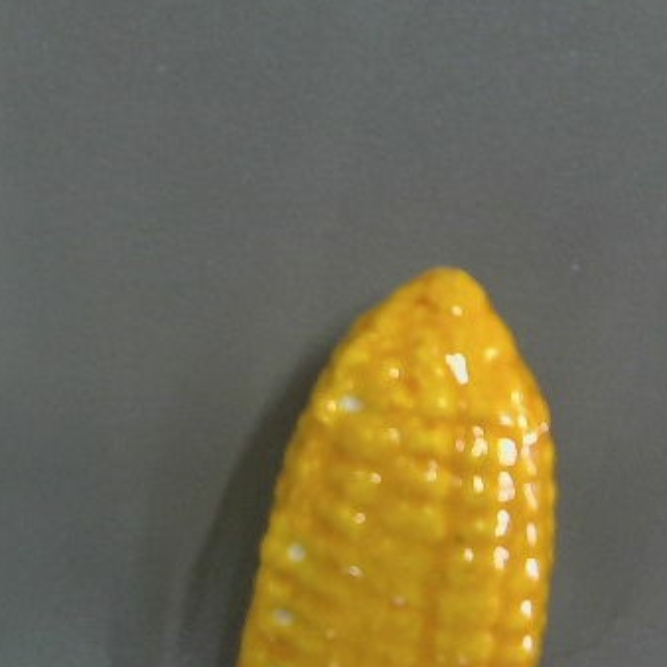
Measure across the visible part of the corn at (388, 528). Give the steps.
Real size ≈ 3.9 cm
Opposite edges: (273, 505), (554, 561)
Apparent size = √((554 − 273)² + (561 − 505)²) = 287 px
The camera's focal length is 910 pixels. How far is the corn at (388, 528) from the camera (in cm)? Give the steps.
Depth = focal length × real size ÷ apparent size = 910 × 3.9 ÷ 287 = 12.4 cm
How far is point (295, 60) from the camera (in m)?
0.135
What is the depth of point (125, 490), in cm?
14.9
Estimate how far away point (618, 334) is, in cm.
14.4
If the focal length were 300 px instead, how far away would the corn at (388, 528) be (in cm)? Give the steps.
Depth = focal length × real size ÷ apparent size = 300 × 3.9 ÷ 287 = 4.1 cm
